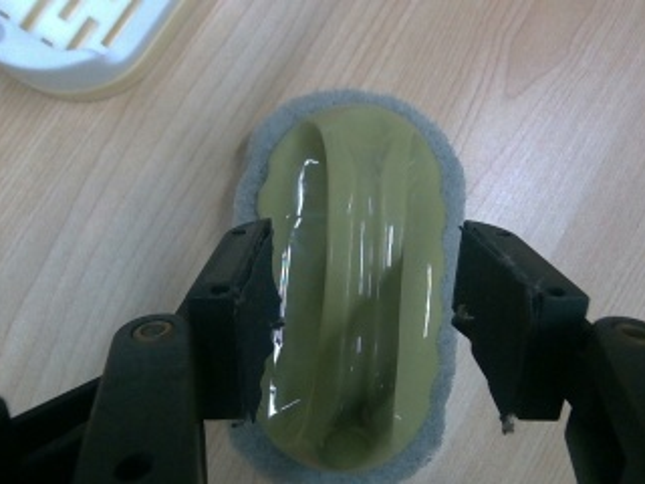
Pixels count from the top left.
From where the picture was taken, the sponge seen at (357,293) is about one hundred twenty-four millimetres away.
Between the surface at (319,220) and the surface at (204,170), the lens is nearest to the surface at (319,220).
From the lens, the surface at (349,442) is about one hundred twenty-six millimetres away.
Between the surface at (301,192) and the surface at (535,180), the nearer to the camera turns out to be the surface at (301,192).
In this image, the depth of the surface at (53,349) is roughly one hundred sixty-three millimetres.
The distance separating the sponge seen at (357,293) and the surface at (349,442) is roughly forty-four millimetres.
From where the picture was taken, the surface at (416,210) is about one hundred thirty-three millimetres away.
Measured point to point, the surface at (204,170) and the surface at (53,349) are eighty-seven millimetres apart.
